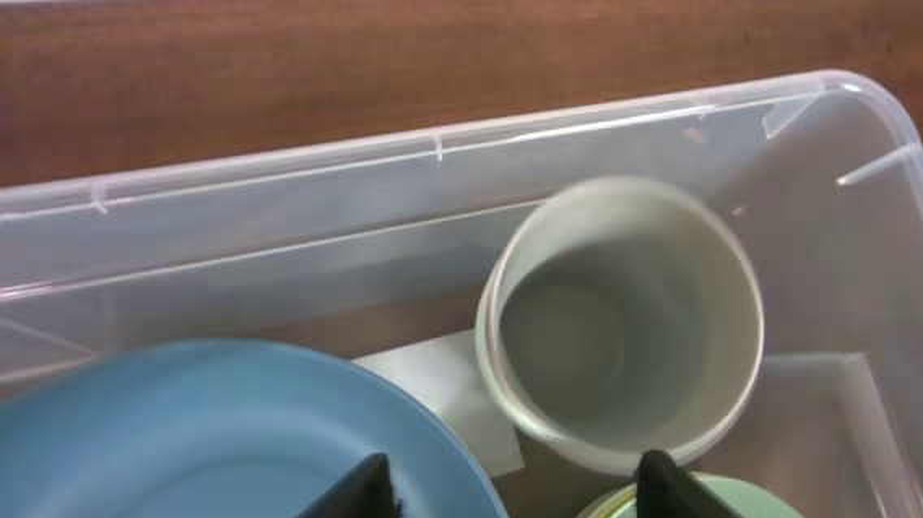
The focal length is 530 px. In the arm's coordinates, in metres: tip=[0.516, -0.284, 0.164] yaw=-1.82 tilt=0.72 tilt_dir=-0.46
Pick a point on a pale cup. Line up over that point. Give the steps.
Pale cup: pixel (626, 317)
Going straight down, the gripper lands at: (468, 453)
Gap right in the picture ≈ 0.084 m
Gap up in the picture ≈ 0.064 m
Picture right, in the arm's axes = (cos(yaw), sin(yaw)) = (cos(-1.82), sin(-1.82)) = (-0.247, -0.969)
Picture up, in the arm's axes = (-sin(yaw), cos(yaw)) = (0.969, -0.247)
Move = gap right × picture right + gap up × picture up = 0.084 × (-0.247, -0.969) + 0.064 × (0.969, -0.247) = (0.041, -0.097) m
New position = tip + move = (0.516, -0.284) + (0.041, -0.097) = (0.557, -0.381) m
Distance to move = √(0.041² + (-0.097)²) = 0.105 m
Lined up before moving (within 0.02 m)? 0.105 ≥ 0.02, so no
